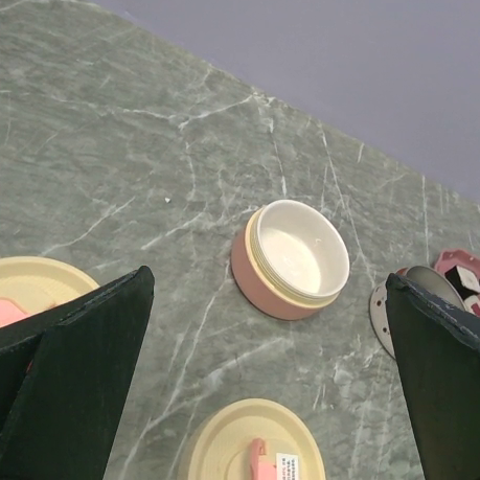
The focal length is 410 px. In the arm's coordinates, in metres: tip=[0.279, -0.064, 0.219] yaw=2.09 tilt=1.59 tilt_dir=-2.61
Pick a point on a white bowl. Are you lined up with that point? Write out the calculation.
White bowl: pixel (300, 249)
Where the gripper would land if it went straight down: (114, 420)
Error right in the picture ≈ 0.143 m
Error up in the picture ≈ 0.199 m
Picture right, in the arm's axes = (cos(yaw), sin(yaw)) = (cos(2.09), sin(2.09)) = (-0.496, 0.868)
Picture up, in the arm's axes = (-sin(yaw), cos(yaw)) = (-0.868, -0.496)
Move = error right × picture right + error up × picture up = 0.143 × (-0.496, 0.868) + 0.199 × (-0.868, -0.496) = (-0.244, 0.025) m
New position = tip + move = (0.279, -0.064) + (-0.244, 0.025) = (0.035, -0.039) m
Distance to move = √((-0.244)² + 0.025²) = 0.245 m
Lined up (within 0.02 m)? 0.245 ≥ 0.02, so no
